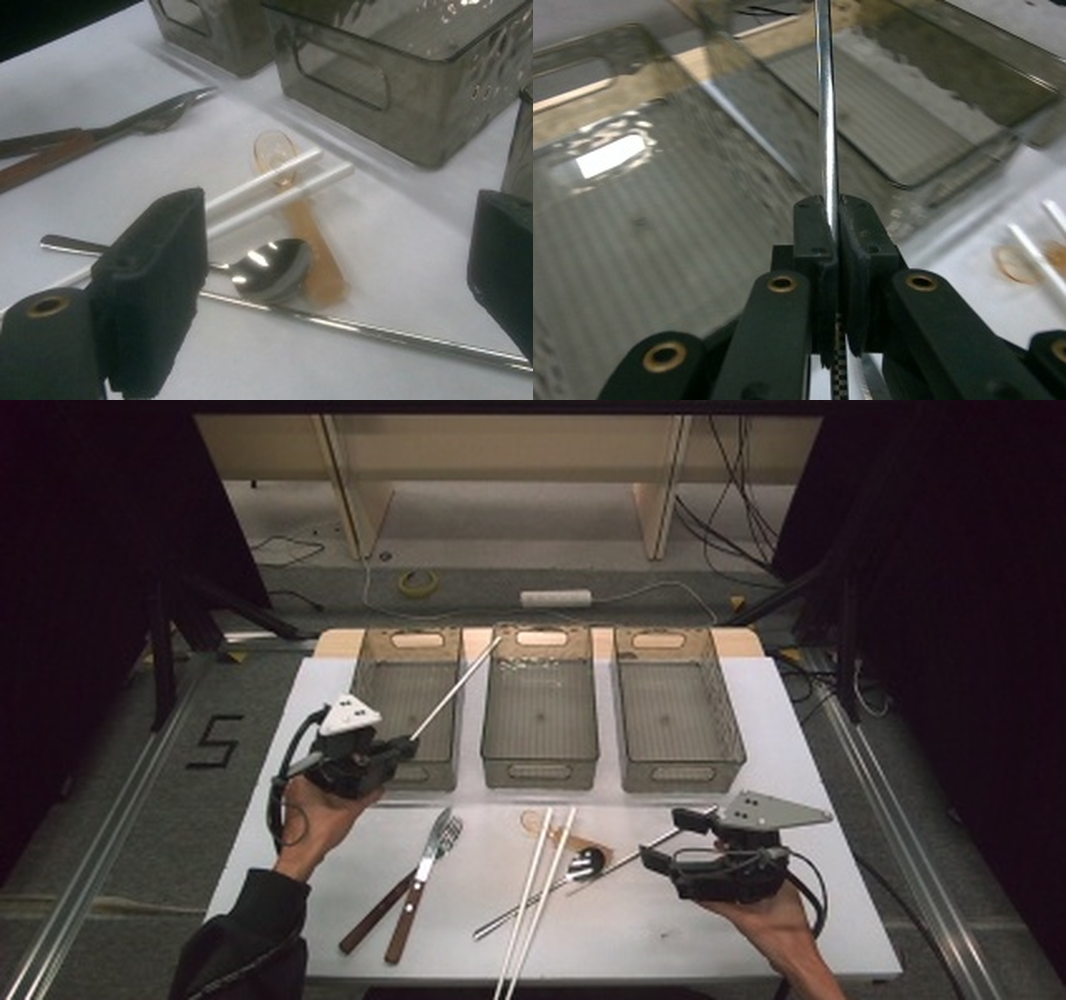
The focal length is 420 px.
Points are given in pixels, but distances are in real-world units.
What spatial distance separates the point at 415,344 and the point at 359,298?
0.112ft

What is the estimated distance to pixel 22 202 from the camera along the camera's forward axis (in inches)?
12.53

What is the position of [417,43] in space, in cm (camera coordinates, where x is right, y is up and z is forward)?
(13.0, 13.4, 34.9)

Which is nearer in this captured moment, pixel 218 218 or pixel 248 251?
pixel 248 251

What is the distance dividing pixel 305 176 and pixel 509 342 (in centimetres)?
14.9

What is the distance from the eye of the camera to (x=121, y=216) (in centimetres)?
28.6

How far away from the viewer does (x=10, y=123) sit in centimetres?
40.0

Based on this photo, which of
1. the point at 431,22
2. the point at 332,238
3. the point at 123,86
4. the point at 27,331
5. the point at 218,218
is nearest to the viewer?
the point at 27,331

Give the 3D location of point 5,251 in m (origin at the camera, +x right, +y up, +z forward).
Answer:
(-0.168, -0.033, 0.287)

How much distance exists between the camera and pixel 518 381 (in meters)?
0.167

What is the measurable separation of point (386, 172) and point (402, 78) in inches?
2.49

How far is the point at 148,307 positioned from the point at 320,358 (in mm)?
143

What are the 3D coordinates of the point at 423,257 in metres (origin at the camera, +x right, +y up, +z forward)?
(0.082, -0.030, 0.216)

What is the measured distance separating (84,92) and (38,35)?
0.894 meters

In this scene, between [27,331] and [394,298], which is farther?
[394,298]

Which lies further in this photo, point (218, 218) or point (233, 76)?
point (233, 76)

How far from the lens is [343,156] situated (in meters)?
0.280

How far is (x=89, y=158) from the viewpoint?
338mm

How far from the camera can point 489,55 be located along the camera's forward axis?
0.220 meters

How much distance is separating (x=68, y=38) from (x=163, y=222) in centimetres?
51.7

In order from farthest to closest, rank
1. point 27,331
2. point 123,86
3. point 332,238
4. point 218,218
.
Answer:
point 123,86, point 218,218, point 332,238, point 27,331

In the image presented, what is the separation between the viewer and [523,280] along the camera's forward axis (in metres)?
0.077

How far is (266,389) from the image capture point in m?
0.190
